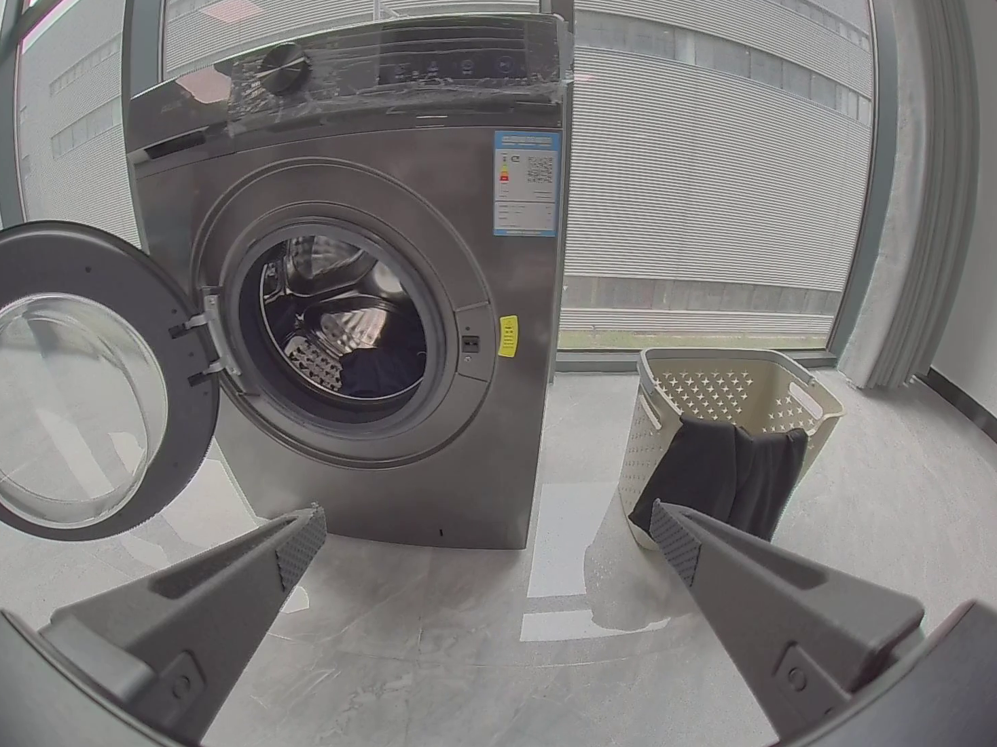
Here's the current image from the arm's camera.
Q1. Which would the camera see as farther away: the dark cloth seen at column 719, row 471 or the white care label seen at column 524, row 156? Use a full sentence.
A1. Measured from the camera, the farther of the dark cloth seen at column 719, row 471 and the white care label seen at column 524, row 156 is the dark cloth.

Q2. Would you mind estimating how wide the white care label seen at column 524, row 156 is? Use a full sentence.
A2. The width of the white care label seen at column 524, row 156 is 6.9 centimeters.

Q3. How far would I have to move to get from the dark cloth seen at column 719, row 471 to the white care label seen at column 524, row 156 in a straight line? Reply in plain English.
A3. Straight-line distance, the dark cloth seen at column 719, row 471 to the white care label seen at column 524, row 156: 50.3 centimeters.

